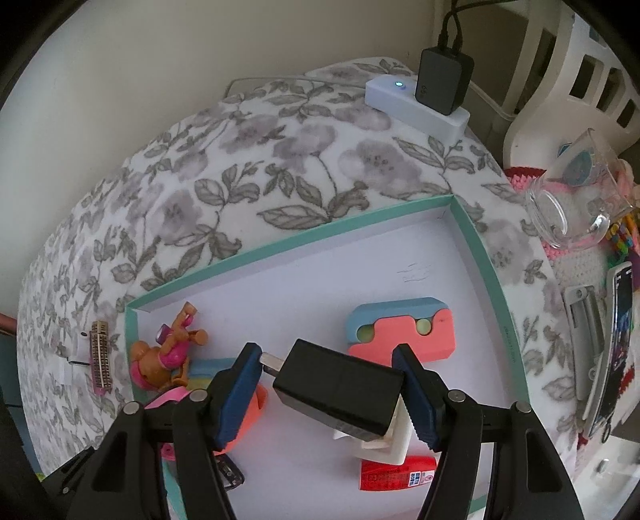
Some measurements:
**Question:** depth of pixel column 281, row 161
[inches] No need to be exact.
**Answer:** around 9 in

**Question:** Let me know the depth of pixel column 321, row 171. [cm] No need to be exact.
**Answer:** around 22 cm

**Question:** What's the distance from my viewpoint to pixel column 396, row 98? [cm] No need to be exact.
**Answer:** around 20 cm

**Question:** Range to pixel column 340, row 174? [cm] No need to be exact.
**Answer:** around 21 cm

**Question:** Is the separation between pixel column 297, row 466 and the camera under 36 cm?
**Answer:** yes

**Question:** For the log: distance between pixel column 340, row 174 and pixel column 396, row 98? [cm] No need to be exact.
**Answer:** around 12 cm

